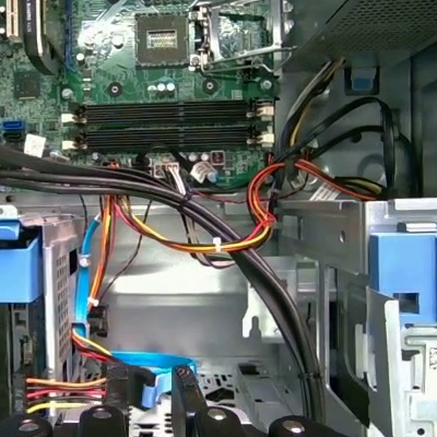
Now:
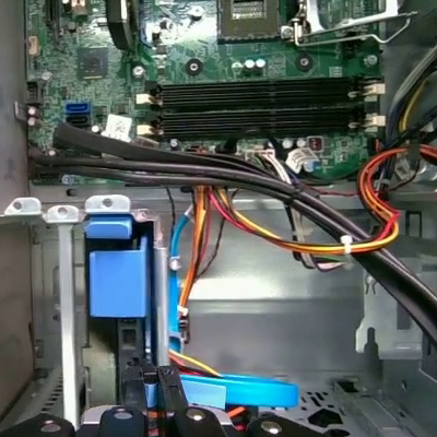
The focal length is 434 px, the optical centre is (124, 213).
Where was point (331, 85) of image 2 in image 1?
[232, 106]
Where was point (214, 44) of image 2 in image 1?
[132, 69]
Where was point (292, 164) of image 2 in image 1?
[196, 175]
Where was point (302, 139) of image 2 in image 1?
[205, 153]
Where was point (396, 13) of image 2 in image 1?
[279, 47]
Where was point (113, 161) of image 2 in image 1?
[30, 174]
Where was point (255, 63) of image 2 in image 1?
[165, 87]
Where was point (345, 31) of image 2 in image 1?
[244, 59]
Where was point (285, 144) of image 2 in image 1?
[191, 158]
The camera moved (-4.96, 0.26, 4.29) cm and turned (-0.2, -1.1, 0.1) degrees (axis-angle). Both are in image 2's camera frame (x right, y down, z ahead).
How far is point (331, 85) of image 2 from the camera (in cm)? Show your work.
In image 1: (232, 106)
Lens distortion: small
Without the rotation = (232, 106) rotated by (0.2, 1.1, -0.1) degrees = (241, 104)
Shift in x = 241 - 331 = -90 px
Pixels from centre = 241 - 124 = 117 px
Depth = (focal length × move right - pixels from centre × move ahead) / shift = (434 × (-4.96) - 117 × 4.29) / (-90) = (-2152.64 - 501.93) / (-90) = -2654.57 / (-90) = 29.5 cm
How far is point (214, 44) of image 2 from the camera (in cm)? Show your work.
In image 1: (132, 69)
Lens distortion: small
Without the rotation = (132, 69) rotated by (0.2, 1.1, -0.1) degrees = (140, 67)
Shift in x = 140 - 214 = -74 px
Pixels from centre = 140 - 124 = 16 px
Depth = (focal length × move right - pixels from centre × move ahead) / shift = (434 × (-4.96) - 16 × 4.29) / (-74) = (-2152.64 - 68.64) / (-74) = -2221.28 / (-74) = 30.0 cm
